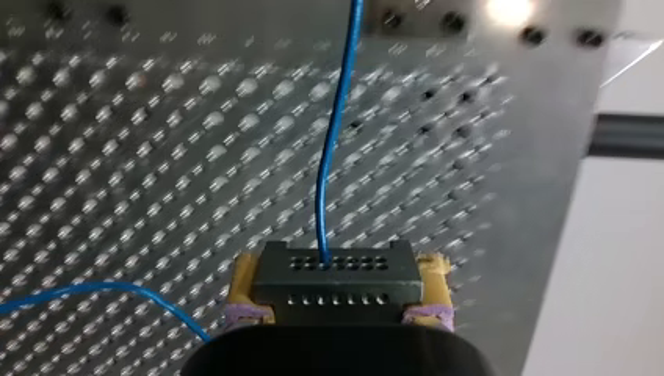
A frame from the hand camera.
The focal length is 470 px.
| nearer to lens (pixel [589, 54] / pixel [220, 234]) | pixel [589, 54] |
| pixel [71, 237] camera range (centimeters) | 30.3 |
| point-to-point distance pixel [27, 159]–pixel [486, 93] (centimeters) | 26.7 |
